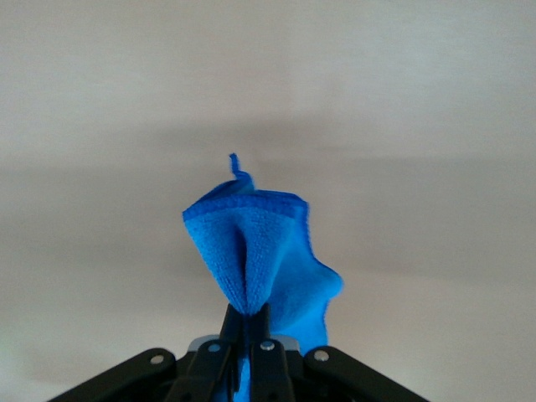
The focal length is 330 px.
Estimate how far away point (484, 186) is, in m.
0.362
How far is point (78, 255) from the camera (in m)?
0.504
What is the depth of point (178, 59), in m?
0.387
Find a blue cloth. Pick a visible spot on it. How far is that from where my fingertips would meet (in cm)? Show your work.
Where the fingertips would meet: pixel (248, 320), depth ≈ 16.4 cm
Blue cloth: pixel (248, 232), depth ≈ 14.1 cm
Forward = object depth − fingertip depth = 14.1 − 16.4 = -2.3 cm
Right of the fingertips ≈ 0.1 cm
Down from the fingertips ≈ -4.7 cm
Straight-line distance = √(forward² + right² + down²) = √((-2.3)² + 0.1² + (-4.7)²) = 5.2 cm
